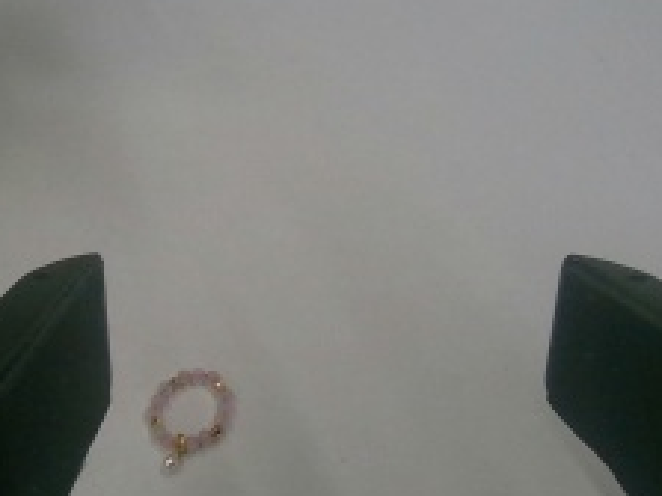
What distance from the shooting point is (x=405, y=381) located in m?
0.211

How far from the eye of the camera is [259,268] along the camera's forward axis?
234 millimetres

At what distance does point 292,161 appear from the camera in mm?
266

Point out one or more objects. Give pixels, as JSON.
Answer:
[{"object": "small pink bead ring", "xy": [188, 414]}]

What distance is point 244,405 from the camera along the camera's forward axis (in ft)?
0.667

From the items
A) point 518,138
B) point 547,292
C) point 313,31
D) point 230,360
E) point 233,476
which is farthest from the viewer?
point 313,31

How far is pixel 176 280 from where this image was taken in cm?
23.0

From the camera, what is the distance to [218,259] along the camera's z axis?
23.6 cm

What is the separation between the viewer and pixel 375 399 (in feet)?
0.678

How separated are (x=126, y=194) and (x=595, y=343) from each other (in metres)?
0.202

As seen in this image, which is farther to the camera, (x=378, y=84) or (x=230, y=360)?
(x=378, y=84)

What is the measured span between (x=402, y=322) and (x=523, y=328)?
0.133 feet

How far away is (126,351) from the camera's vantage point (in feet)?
0.694

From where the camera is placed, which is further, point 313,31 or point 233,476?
point 313,31

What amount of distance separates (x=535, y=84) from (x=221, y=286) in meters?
0.171

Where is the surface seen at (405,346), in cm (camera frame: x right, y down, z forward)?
(2.4, 3.3, 21.9)

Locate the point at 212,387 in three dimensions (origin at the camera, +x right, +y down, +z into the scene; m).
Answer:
(-0.039, 0.045, 0.206)
